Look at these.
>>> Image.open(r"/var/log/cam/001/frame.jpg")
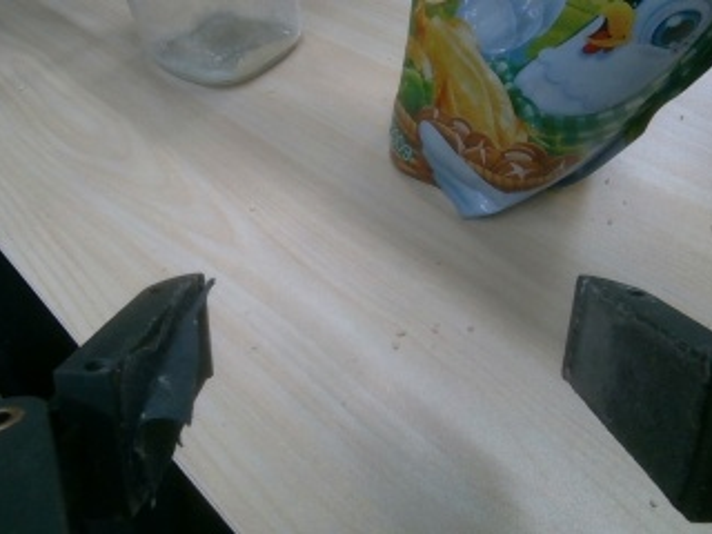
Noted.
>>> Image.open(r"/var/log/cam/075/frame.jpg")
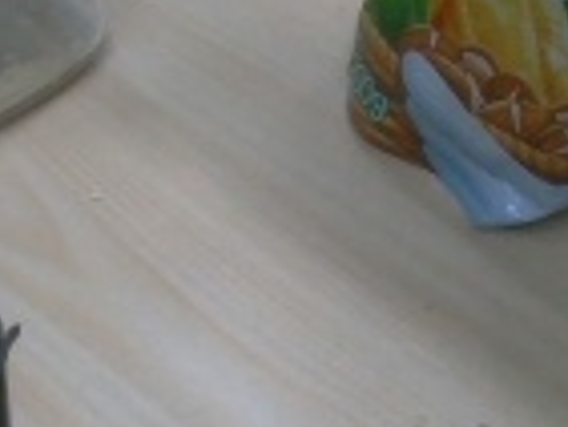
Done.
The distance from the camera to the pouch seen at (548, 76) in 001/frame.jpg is 135 millimetres.
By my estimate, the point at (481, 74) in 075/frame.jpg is 169 millimetres from the camera.
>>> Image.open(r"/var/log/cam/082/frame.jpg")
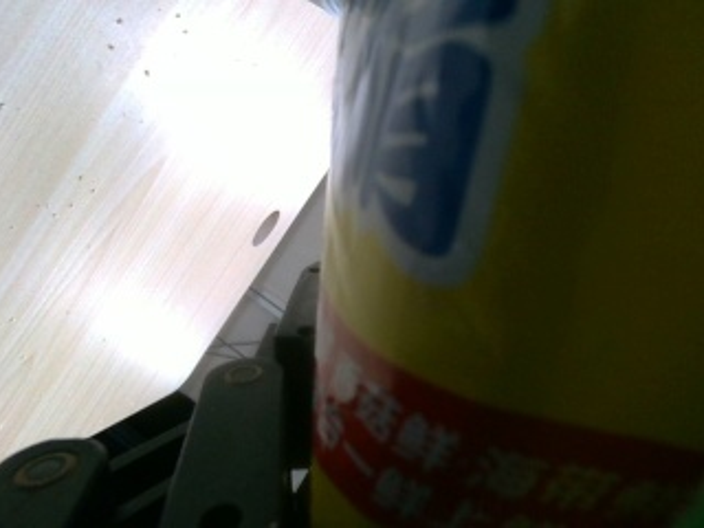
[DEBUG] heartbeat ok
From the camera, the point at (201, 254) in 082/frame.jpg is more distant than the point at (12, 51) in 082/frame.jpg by 270 millimetres.
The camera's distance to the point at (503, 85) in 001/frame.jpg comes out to 144 millimetres.
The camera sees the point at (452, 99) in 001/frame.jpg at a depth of 159 millimetres.
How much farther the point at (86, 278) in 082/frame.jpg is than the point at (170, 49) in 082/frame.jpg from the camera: 65 millimetres.
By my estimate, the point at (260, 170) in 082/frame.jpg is 448 millimetres from the camera.
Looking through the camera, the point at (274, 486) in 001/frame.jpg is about 133 millimetres away.
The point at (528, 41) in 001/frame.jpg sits 136 millimetres from the camera.
